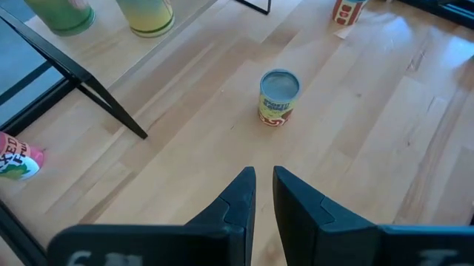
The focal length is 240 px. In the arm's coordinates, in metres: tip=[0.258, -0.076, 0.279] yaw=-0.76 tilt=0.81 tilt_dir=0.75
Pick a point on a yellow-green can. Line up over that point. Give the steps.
Yellow-green can: at (280, 87)
Going straight down, the gripper lands at: (234, 231)
Error right in the image ≈ 0.067 m
Error up in the image ≈ 0.208 m
Image right, in the arm's axes = (cos(yaw), sin(yaw)) = (cos(-0.76), sin(-0.76)) = (0.725, -0.689)
Image up, in the arm's axes = (-sin(yaw), cos(yaw)) = (0.689, 0.725)
Move = error right × image right + error up × image up = 0.067 × (0.725, -0.689) + 0.208 × (0.689, 0.725) = (0.192, 0.105) m
New position = tip + move = (0.258, -0.076) + (0.192, 0.105) = (0.450, 0.029) m
Distance to move = √(0.192² + 0.105²) = 0.219 m
Lined up before the move (within 0.02 m)? 0.219 ≥ 0.02, so no
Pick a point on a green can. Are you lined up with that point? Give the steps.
Green can: at (67, 15)
Going straight down, the gripper lands at: (234, 231)
Error right in the image ≈ -0.240 m
Error up in the image ≈ 0.259 m
Image right, in the arm's axes = (cos(yaw), sin(yaw)) = (cos(-0.76), sin(-0.76)) = (0.725, -0.689)
Image up, in the arm's axes = (-sin(yaw), cos(yaw)) = (0.689, 0.725)
Move = error right × image right + error up × image up = -0.240 × (0.725, -0.689) + 0.259 × (0.689, 0.725) = (0.004, 0.353) m
New position = tip + move = (0.258, -0.076) + (0.004, 0.353) = (0.262, 0.277) m
Distance to move = √(0.004² + 0.353²) = 0.353 m
Lined up (within 0.02 m)? 0.353 ≥ 0.02, so no
